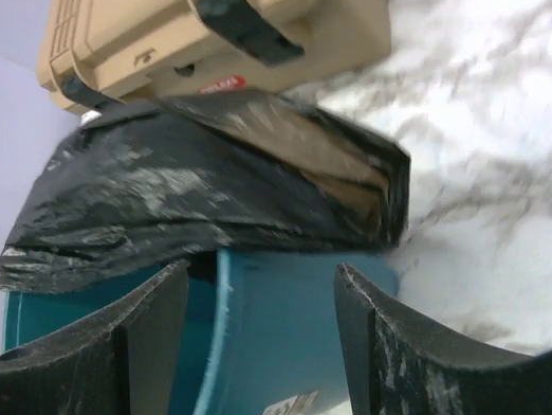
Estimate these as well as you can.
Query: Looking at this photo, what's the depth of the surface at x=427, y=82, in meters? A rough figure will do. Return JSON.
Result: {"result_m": 0.44}
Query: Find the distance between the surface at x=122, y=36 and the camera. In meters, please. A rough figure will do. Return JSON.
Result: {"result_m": 0.45}
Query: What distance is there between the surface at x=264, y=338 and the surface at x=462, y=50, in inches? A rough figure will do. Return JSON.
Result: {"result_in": 15}
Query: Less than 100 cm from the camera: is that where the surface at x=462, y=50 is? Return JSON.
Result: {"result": true}
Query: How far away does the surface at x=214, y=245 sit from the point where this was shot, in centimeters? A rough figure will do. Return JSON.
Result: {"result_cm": 19}
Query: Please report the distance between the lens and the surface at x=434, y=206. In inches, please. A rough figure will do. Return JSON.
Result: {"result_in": 16}
